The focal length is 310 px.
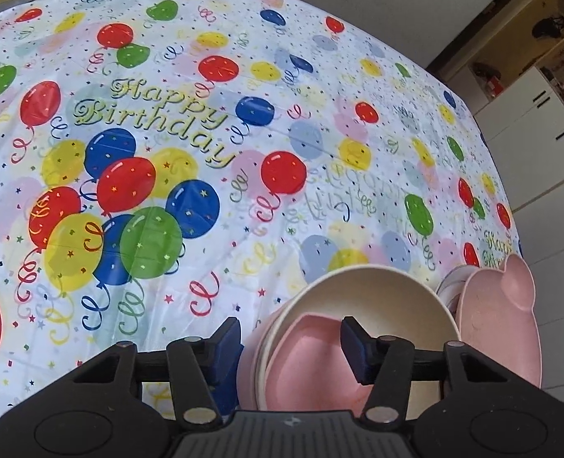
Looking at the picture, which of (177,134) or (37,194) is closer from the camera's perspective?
(37,194)

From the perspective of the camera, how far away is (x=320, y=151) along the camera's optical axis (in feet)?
0.981

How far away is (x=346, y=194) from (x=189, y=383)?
9.60 inches

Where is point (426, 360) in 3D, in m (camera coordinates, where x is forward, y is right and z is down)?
(0.086, 0.046, 0.042)

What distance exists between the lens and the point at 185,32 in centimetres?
30.3

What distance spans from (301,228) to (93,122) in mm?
198

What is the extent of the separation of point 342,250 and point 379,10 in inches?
46.47

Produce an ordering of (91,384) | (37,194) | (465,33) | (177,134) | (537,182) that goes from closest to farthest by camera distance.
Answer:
1. (91,384)
2. (37,194)
3. (177,134)
4. (537,182)
5. (465,33)

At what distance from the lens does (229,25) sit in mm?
343

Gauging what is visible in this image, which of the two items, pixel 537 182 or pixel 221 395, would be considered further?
pixel 537 182

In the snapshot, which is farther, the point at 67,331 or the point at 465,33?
the point at 465,33

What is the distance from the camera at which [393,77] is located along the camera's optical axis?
1.532 ft

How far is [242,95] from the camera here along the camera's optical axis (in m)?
0.290

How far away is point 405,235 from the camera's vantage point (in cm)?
30.1

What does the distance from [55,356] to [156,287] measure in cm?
8.3

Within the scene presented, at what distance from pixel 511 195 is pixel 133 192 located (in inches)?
91.51

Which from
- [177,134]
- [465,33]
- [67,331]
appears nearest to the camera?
[67,331]

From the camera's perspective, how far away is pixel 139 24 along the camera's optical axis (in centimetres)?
27.5

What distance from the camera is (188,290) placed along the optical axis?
0.635 feet

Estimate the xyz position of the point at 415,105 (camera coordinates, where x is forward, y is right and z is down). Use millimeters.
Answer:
(450, 218, -207)

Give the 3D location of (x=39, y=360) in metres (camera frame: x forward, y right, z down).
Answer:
(0.133, -0.149, 0.076)

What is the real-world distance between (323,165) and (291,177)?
0.138 feet

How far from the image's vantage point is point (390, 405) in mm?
59
